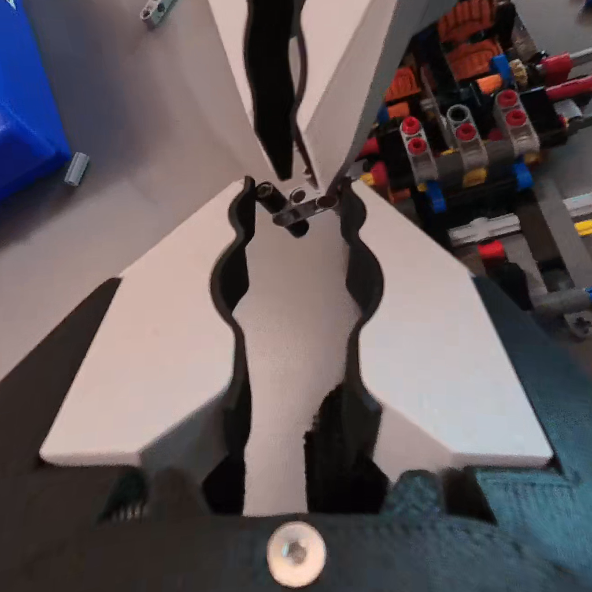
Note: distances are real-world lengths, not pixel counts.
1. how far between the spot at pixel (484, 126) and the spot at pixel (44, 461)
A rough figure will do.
Roughly 6 in.
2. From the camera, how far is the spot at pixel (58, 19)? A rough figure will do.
Roughly 11 in.
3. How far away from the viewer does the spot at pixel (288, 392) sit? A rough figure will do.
Roughly 7 in.
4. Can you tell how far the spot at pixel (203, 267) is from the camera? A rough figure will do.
Roughly 4 in.
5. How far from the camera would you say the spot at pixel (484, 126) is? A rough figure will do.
Roughly 6 in.
